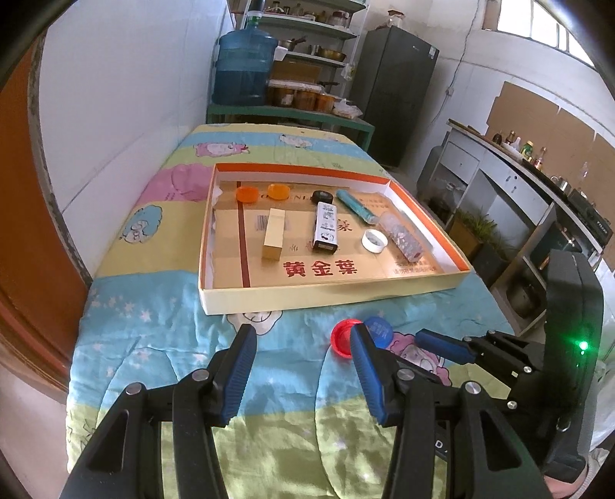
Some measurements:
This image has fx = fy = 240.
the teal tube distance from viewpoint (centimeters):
31.7
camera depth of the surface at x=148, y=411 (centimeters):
5.8
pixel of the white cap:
x=374, y=240
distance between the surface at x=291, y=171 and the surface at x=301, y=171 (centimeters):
1.5
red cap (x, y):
x=340, y=338
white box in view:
yep
